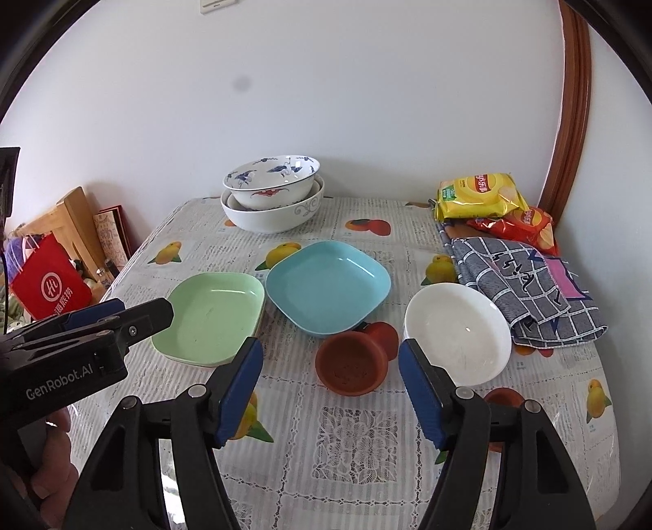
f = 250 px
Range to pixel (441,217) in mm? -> 433 millimetres
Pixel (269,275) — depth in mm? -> 324 millimetres
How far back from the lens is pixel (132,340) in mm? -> 97 millimetres
